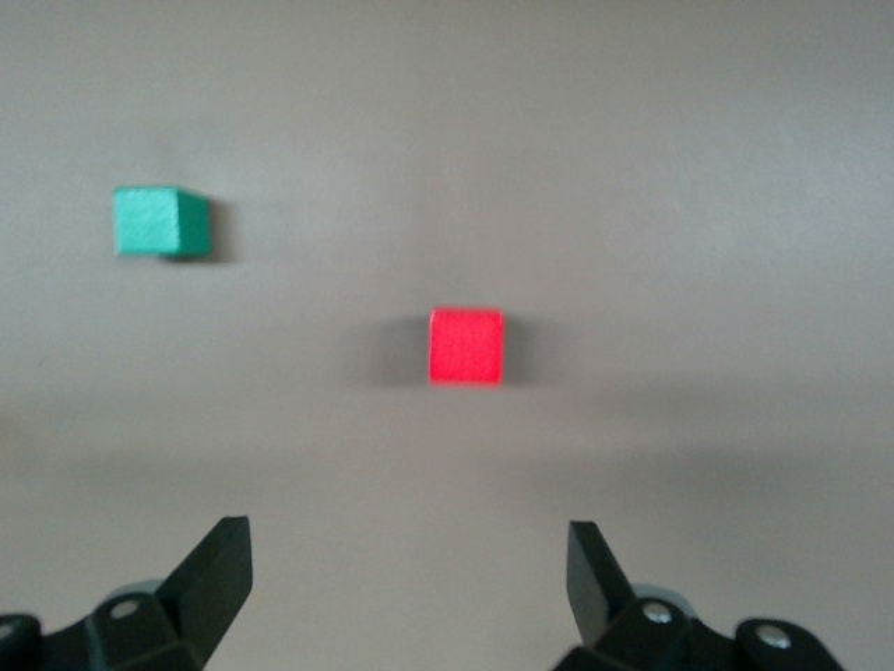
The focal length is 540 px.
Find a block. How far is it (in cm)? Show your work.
Position in the image: (464, 334)
Endpoints: (466, 308), (466, 383)
Span in the image = 383 - 308 = 75 px
Real span ≈ 5.6 cm
Depth = focal length · real span / span in the image = 540 · 5.6 / 75 = 40.3 cm
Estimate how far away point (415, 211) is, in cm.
44.6
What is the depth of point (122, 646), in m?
0.095
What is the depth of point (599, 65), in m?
0.429
